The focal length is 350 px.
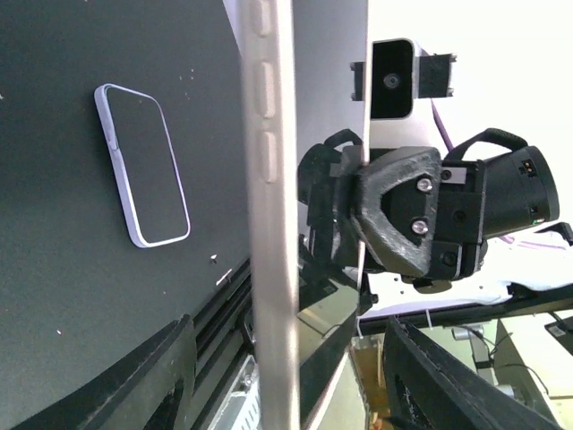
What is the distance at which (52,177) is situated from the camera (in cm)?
25.2

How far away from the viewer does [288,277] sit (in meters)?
0.084

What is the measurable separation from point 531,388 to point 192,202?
0.812 meters

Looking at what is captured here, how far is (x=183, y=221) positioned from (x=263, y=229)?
0.306 meters

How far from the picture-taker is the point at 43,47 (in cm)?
27.0

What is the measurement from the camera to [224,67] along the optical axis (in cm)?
58.4

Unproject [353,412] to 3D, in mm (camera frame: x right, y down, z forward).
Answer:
(151, 448, 803)

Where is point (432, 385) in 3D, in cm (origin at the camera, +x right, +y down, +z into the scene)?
(2.6, 3.1, 6.4)

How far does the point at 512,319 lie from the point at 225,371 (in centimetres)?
86.8

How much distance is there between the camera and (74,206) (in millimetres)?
265

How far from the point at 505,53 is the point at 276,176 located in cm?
69.0

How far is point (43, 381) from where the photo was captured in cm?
21.6

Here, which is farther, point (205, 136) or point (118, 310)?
point (205, 136)

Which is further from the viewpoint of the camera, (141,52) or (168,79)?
(168,79)

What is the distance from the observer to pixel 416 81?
195 mm

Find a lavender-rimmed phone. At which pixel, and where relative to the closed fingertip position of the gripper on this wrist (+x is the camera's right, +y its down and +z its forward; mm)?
(144,166), offset (-136, -82, 235)

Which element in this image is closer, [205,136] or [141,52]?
[141,52]

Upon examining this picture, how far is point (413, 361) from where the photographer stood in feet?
0.239
